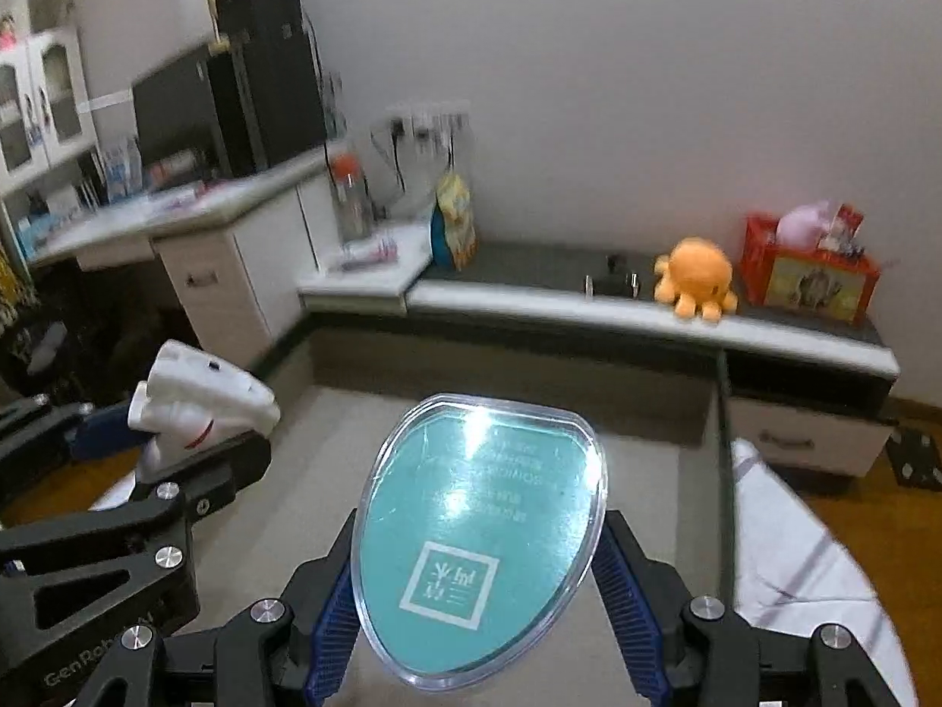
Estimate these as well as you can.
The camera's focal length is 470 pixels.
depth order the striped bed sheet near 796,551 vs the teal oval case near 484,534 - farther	the striped bed sheet
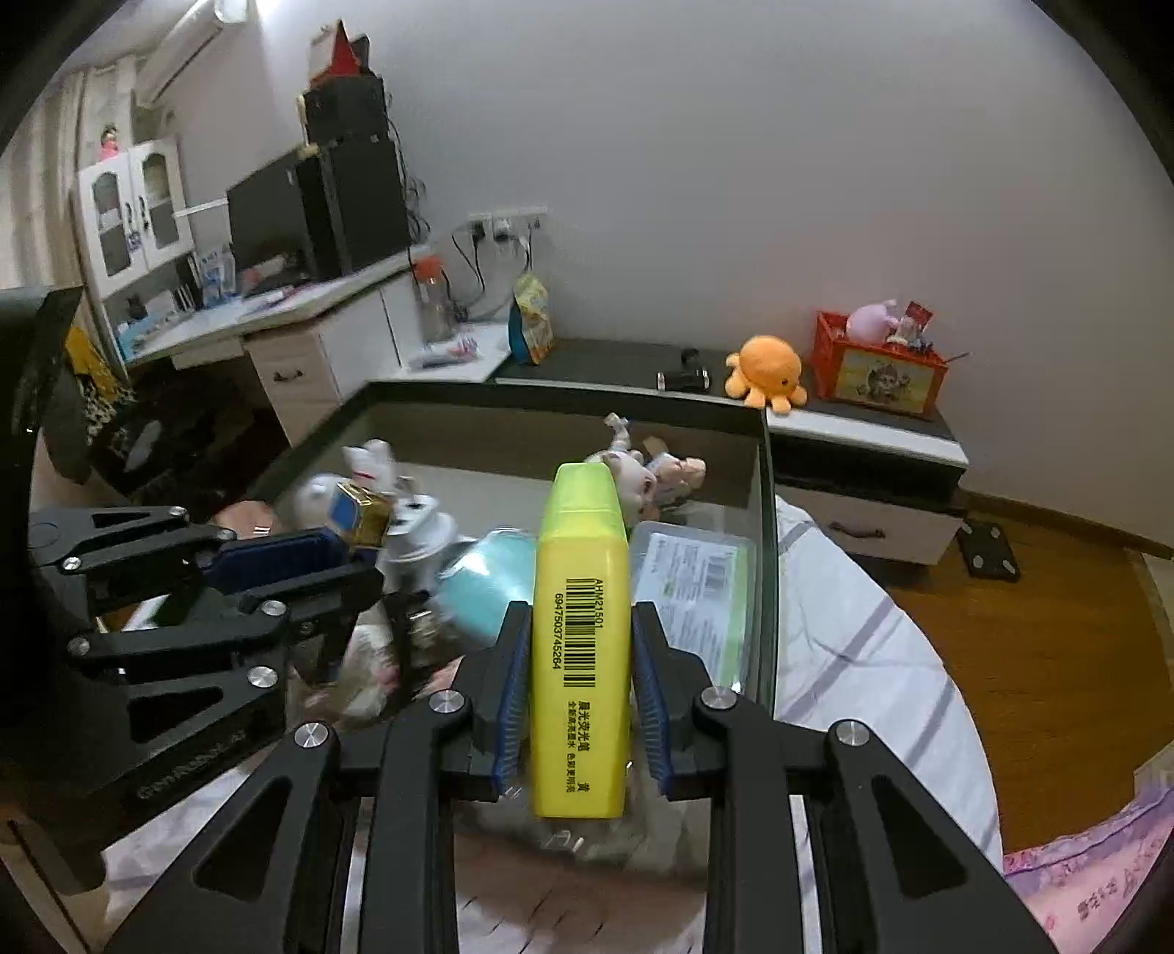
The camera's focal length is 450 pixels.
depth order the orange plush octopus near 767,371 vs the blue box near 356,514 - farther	the orange plush octopus
